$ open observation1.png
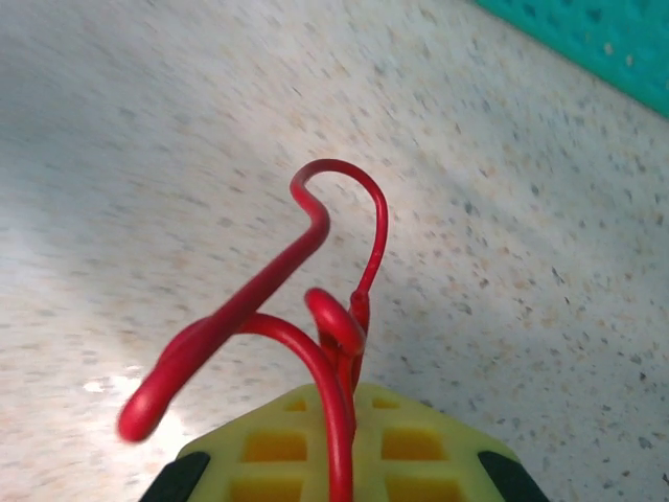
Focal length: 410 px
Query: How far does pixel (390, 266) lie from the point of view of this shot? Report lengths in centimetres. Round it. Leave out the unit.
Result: 16
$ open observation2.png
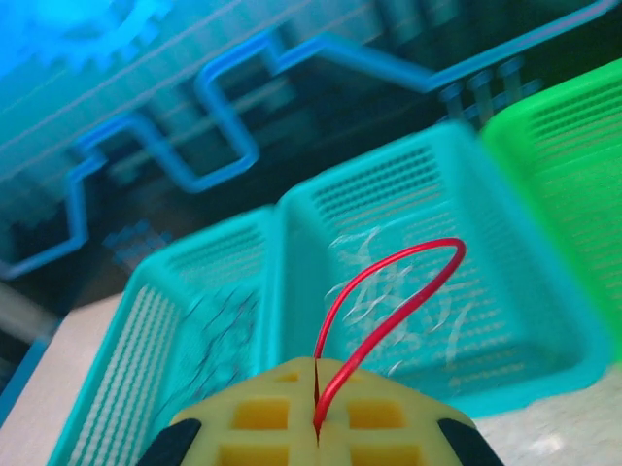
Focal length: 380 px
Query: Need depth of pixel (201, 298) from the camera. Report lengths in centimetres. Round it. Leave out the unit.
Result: 64
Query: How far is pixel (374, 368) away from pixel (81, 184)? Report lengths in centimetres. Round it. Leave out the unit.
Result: 53
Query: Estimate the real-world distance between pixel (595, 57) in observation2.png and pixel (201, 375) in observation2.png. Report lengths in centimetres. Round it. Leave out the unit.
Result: 65
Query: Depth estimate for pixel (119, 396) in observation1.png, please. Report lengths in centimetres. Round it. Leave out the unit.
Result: 15
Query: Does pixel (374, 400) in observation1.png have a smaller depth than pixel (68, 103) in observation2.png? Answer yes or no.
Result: Yes.
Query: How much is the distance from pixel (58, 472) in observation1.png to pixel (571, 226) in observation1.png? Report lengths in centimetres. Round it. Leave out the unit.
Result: 21
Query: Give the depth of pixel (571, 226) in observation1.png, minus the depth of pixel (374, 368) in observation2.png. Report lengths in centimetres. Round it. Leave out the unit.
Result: -26
